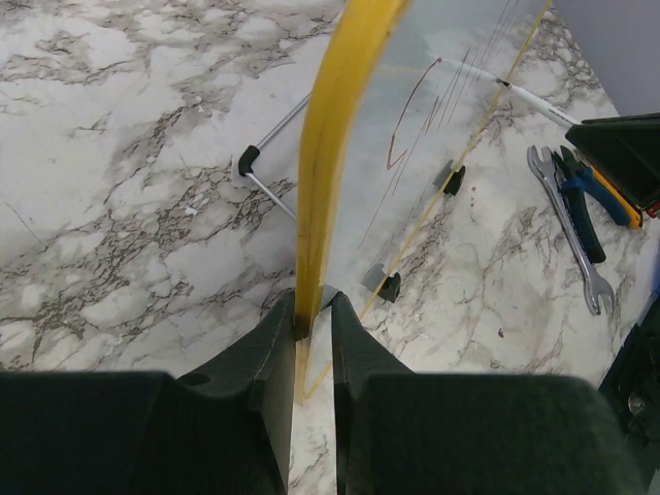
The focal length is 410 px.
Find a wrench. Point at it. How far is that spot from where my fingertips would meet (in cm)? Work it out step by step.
Where the fingertips would meet: at (315, 303), depth ≈ 14.9 cm
Wrench: at (543, 169), depth ≈ 50.0 cm
Forward = object depth − fingertip depth = 50.0 − 14.9 = 35.1 cm
Right of the fingertips ≈ 26.9 cm
Down from the fingertips ≈ -12.2 cm
Total distance = √(forward² + right² + down²) = √(35.1² + 26.9² + (-12.2)²) = 45.9 cm
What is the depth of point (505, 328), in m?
0.415
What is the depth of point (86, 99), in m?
0.288
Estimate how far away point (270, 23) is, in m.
0.374
